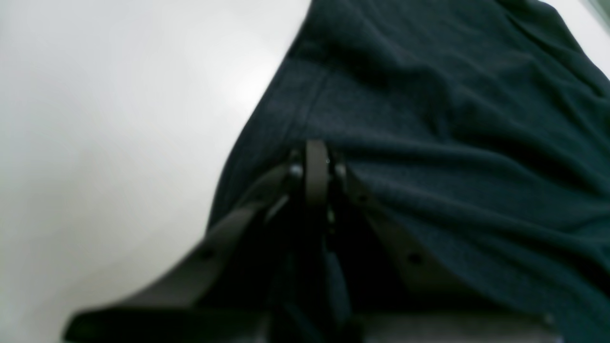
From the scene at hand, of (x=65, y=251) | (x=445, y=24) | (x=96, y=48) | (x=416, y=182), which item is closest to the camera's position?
(x=65, y=251)

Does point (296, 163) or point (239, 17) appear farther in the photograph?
point (239, 17)

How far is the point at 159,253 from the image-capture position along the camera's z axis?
0.09 meters

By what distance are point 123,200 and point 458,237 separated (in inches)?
6.13

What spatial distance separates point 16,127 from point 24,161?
1.4cm

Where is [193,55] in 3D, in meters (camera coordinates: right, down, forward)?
(-0.054, -0.055, 0.119)

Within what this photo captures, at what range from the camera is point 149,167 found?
99mm

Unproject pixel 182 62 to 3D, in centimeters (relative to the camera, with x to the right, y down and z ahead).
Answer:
(-5.8, -5.0, 11.6)

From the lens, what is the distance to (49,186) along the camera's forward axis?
0.285ft

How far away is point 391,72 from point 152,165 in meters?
0.13

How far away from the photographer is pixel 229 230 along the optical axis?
72 millimetres

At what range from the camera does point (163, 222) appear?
0.09 metres

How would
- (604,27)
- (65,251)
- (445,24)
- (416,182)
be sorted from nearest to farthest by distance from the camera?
(65,251) < (416,182) < (445,24) < (604,27)

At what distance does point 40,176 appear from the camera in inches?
3.41

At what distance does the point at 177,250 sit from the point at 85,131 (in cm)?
5.7

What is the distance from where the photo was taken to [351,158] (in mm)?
136

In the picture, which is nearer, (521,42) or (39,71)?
(39,71)

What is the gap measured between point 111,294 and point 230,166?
5.9 cm

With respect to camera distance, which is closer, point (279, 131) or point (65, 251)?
point (65, 251)

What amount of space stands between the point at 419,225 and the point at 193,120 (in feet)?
0.40

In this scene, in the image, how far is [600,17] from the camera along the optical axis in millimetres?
278

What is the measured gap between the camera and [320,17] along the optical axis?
0.15 m

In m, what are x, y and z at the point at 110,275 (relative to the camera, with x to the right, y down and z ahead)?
(-0.065, 0.033, 0.084)
